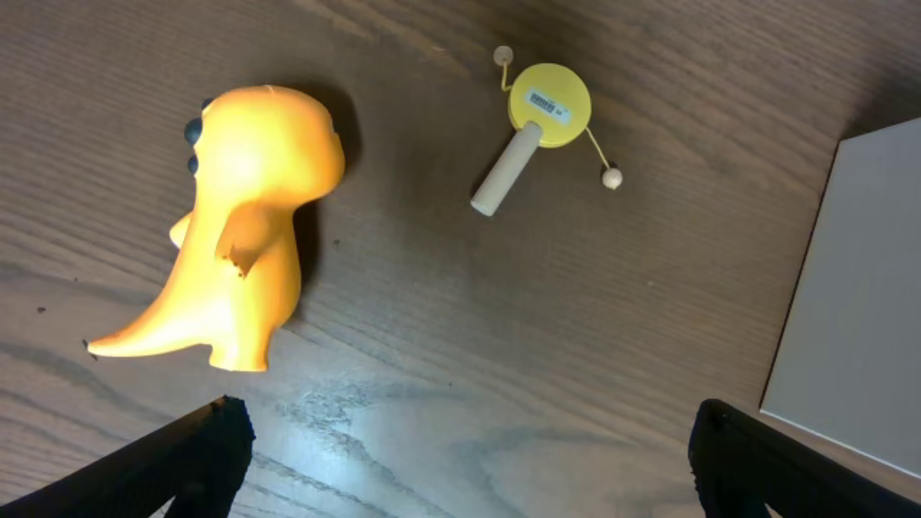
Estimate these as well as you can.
Operator: If the image were rotated by four quarter turns, would the yellow dinosaur sit on the right or left?
Robot: left
Operator: Assuming x increases rightward, does the yellow dinosaur have a smaller x-coordinate than the image's centre pixel?
Robot: yes
